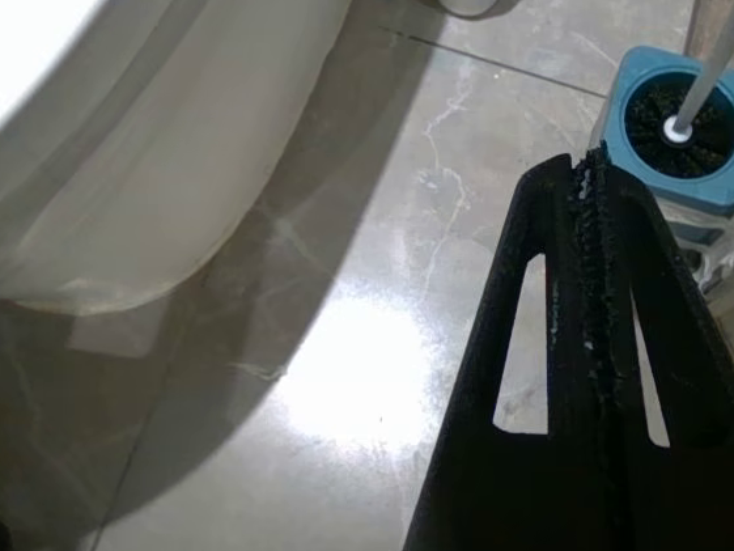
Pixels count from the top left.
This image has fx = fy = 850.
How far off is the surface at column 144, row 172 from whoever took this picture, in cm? 59.2cm
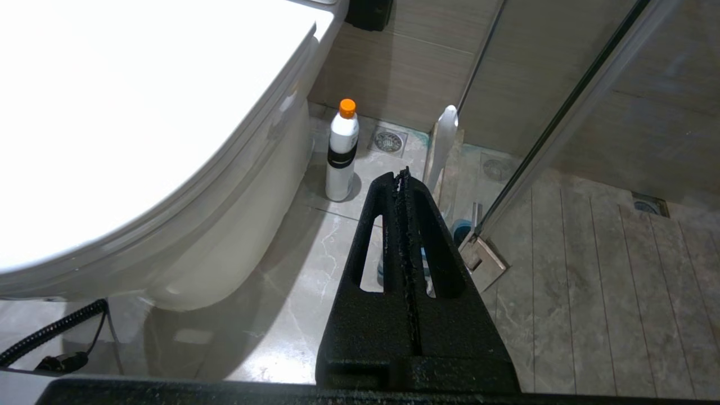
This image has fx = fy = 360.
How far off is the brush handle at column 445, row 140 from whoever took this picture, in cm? 50.8cm
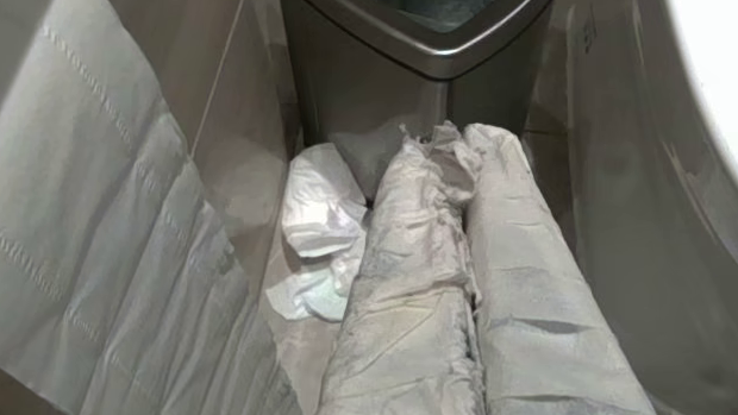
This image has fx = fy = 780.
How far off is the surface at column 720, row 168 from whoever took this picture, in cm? 41.9cm
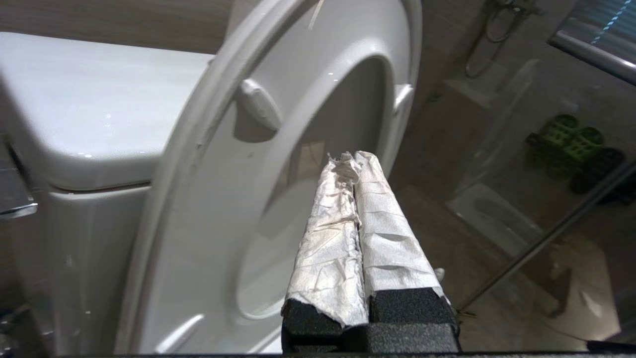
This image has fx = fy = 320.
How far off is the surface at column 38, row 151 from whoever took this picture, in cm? 20.8cm
